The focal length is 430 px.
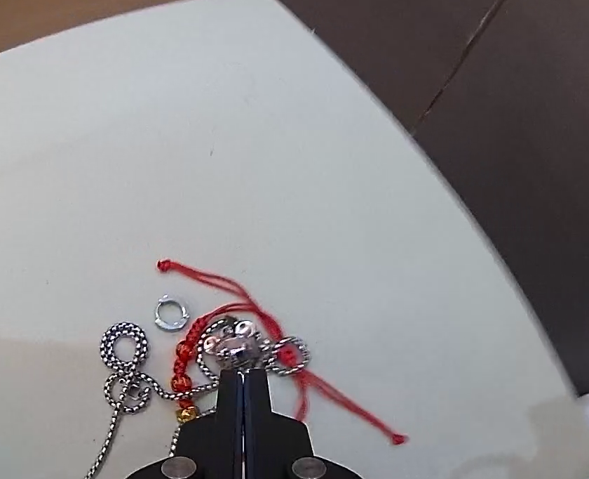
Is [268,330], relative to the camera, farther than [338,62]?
No

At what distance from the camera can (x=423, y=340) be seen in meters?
0.171

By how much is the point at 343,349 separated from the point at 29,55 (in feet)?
0.724

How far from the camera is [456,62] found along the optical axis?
1.727ft

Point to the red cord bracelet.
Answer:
(182, 366)

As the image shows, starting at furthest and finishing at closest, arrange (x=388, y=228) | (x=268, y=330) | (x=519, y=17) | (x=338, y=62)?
(x=519, y=17), (x=338, y=62), (x=388, y=228), (x=268, y=330)

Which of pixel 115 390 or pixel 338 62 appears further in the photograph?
pixel 338 62

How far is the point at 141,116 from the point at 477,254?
17.3cm

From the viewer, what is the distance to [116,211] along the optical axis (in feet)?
0.530

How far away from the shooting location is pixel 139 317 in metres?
0.145

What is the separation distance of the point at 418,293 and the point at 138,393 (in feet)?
0.396

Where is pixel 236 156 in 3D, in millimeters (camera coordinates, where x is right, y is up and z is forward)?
(-25, 37, 190)

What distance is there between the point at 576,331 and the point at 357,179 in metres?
0.493

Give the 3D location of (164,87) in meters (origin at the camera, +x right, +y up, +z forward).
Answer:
(-0.063, 0.077, 0.200)

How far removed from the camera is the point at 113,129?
0.590 ft

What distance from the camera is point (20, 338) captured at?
12.7 centimetres

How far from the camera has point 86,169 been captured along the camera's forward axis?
0.167m

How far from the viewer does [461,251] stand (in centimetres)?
19.8
